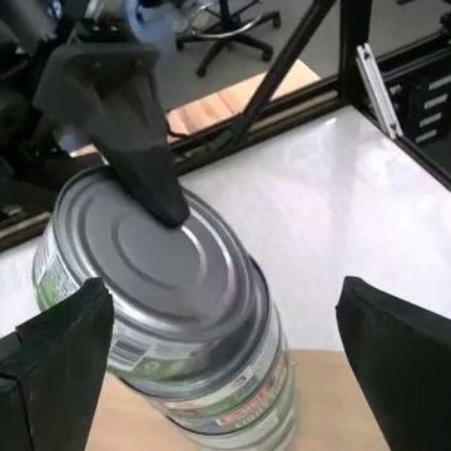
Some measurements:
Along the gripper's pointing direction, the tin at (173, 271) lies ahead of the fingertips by 54 mm.
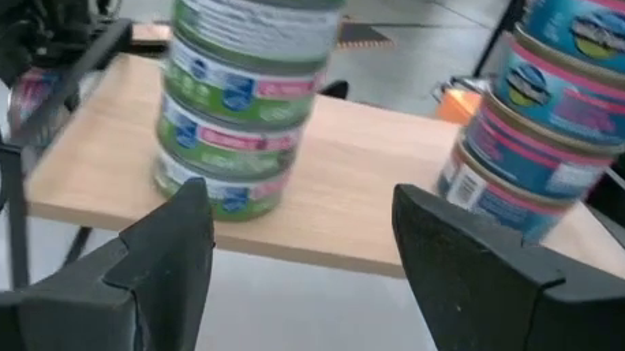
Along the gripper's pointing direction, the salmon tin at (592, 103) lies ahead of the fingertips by 124 mm.
